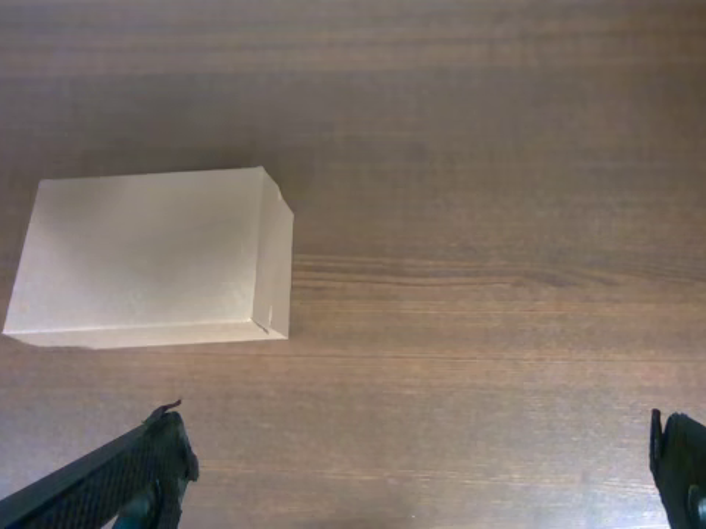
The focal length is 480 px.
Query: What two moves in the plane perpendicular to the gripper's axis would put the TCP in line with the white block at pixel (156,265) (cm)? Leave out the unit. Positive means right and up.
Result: (-21.6, -8.8)
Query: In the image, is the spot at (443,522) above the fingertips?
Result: no
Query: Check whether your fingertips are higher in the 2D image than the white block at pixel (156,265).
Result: no
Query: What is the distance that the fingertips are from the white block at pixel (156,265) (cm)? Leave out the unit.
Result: 35.8
